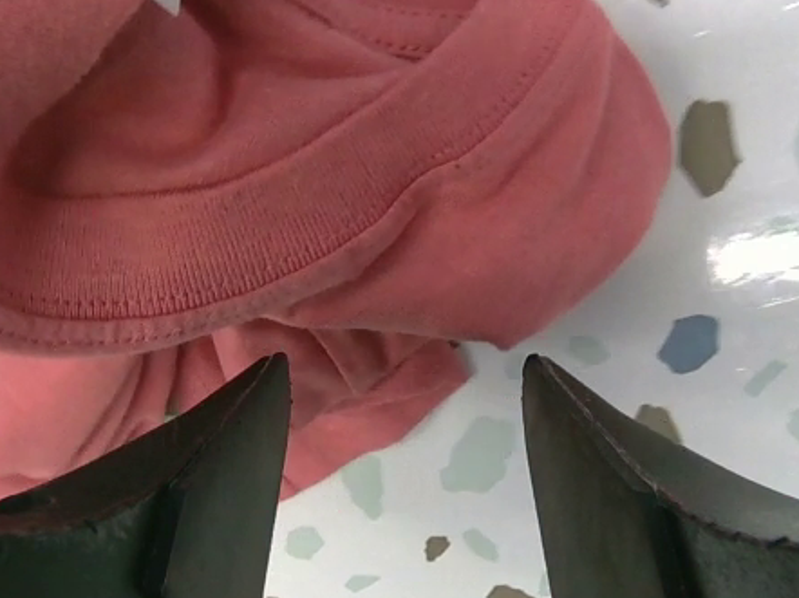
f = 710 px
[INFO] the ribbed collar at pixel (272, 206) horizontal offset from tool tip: left: 25 millimeters
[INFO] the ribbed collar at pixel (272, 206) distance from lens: 135 millimeters
